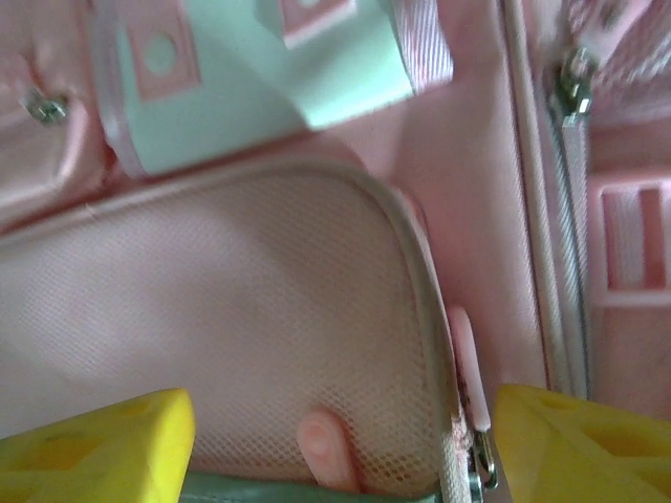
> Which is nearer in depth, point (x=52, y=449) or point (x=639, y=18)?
point (x=52, y=449)
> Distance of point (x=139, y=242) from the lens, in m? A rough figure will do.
~0.14 m
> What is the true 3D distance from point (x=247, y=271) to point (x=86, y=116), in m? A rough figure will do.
~0.09 m
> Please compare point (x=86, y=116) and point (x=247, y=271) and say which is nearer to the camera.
point (x=247, y=271)
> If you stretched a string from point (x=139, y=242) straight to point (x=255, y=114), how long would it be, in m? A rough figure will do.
~0.06 m
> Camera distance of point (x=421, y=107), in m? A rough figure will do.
~0.11 m
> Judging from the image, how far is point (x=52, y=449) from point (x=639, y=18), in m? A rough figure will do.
~0.15 m
